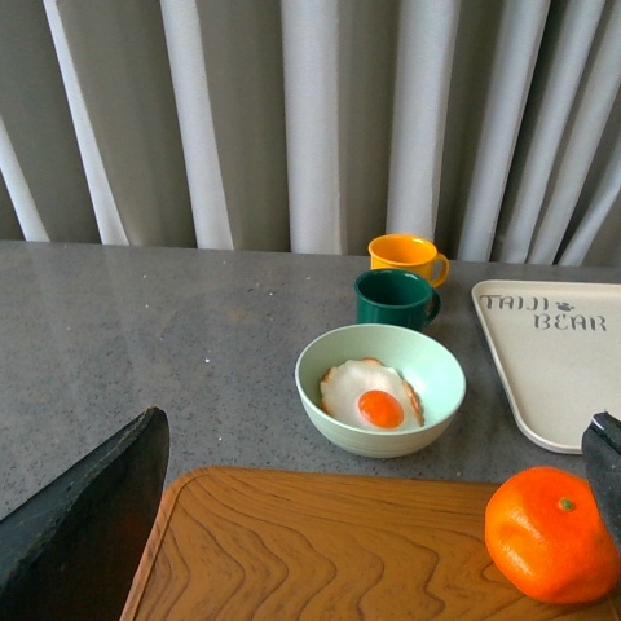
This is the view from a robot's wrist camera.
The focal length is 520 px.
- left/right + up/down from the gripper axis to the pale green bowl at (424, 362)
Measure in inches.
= right: 3.0, down: 7.3
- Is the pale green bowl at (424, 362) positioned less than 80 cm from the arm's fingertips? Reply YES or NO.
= YES.
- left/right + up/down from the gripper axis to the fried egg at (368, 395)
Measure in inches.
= right: 1.0, down: 7.5
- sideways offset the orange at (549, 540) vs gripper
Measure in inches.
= right: 4.3
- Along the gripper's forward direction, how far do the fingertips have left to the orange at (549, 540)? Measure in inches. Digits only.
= 3.9
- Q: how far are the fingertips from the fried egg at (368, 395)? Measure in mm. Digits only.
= 315
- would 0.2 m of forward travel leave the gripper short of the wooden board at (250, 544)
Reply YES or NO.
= NO.
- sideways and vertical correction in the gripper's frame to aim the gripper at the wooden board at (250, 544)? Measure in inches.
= left: 2.2, down: 8.4
